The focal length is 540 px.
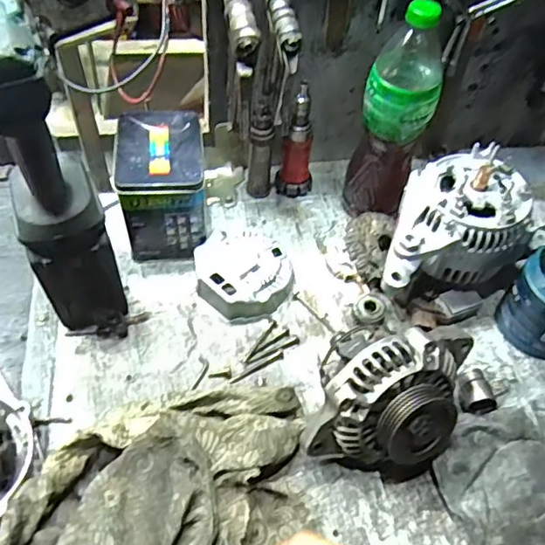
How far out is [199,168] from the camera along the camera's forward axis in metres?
0.587

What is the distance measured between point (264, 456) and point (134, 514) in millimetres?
117

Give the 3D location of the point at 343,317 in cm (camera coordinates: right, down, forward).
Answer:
(8.2, 5.2, 62.3)

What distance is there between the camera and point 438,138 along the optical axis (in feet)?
2.549

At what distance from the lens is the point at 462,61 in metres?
0.681

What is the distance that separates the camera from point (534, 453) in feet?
1.697

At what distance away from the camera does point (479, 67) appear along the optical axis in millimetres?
697

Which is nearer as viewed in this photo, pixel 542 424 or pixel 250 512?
pixel 250 512

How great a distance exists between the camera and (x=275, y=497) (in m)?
0.489

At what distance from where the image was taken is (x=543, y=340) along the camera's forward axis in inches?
22.64

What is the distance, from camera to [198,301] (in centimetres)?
62.2

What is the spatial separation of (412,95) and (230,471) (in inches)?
16.03

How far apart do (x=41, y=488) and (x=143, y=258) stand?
0.932 ft

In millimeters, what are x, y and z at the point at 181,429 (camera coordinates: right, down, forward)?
(-84, 144, 498)

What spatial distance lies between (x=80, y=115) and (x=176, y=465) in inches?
15.98

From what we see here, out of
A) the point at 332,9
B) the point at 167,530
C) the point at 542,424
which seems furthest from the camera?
the point at 332,9

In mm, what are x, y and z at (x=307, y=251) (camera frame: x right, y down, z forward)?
(44, -26, 675)

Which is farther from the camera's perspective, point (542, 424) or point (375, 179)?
point (375, 179)

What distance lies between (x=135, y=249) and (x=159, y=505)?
0.991ft

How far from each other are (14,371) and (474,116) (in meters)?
0.680

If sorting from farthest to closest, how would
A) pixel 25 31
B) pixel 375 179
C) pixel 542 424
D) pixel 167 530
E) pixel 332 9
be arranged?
1. pixel 375 179
2. pixel 332 9
3. pixel 542 424
4. pixel 167 530
5. pixel 25 31

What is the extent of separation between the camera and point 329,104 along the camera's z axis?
716mm

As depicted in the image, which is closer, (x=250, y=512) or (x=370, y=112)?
(x=250, y=512)
